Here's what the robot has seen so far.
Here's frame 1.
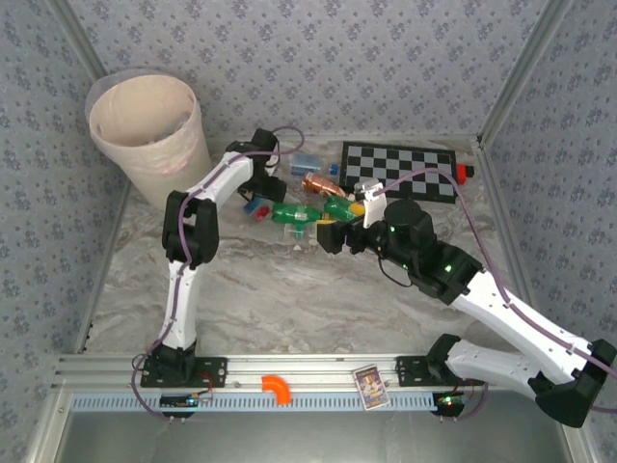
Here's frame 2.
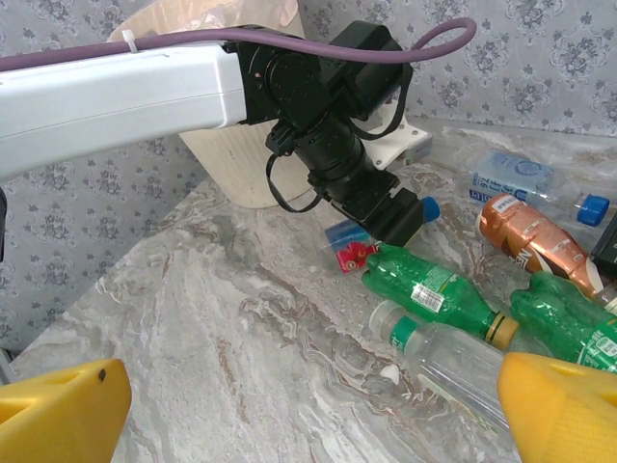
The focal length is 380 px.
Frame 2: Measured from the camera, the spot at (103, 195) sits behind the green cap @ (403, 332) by 12.7 inches.
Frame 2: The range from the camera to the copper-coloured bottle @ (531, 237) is 15.0 inches.
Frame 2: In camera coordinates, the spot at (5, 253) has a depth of 23.5 inches.
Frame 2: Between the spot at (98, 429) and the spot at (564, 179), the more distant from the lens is the spot at (564, 179).
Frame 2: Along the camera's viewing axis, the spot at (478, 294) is 14.7 inches out.
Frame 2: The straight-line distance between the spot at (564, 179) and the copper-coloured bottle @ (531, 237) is 3.9 inches.
